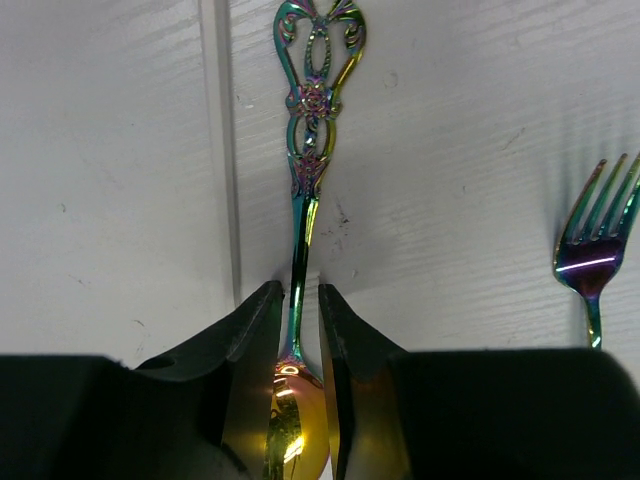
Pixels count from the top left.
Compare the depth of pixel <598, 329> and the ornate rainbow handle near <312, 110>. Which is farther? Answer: Pixel <598, 329>
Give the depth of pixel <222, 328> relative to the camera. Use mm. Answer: 96 mm
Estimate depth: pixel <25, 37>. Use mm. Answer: 111 mm
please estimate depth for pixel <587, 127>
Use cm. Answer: 11.5 cm
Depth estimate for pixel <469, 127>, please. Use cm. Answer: 11.7 cm
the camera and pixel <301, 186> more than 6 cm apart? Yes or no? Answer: Yes
